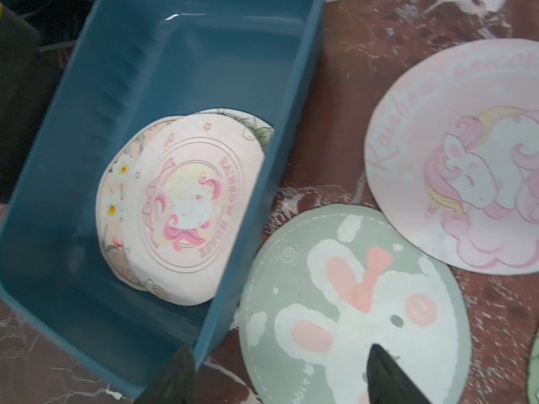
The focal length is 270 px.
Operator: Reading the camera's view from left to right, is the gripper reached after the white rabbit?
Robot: No.
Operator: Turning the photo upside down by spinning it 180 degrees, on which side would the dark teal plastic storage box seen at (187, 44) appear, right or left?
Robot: Right.
